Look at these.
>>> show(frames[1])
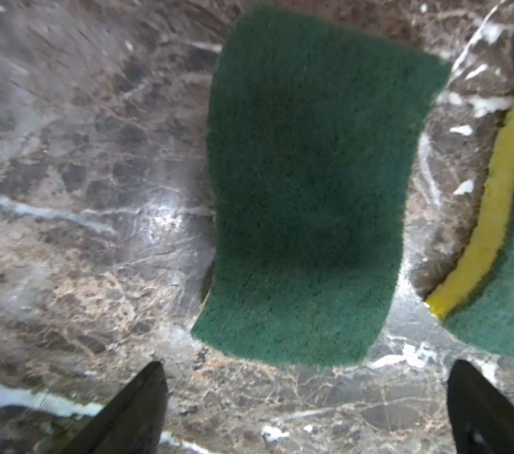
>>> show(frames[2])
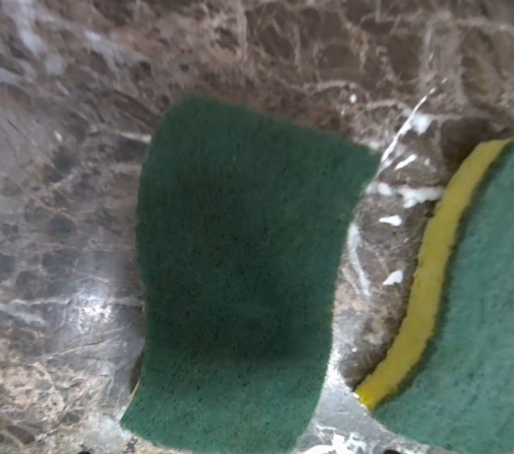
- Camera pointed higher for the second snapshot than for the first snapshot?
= yes
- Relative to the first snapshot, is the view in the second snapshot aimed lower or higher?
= higher
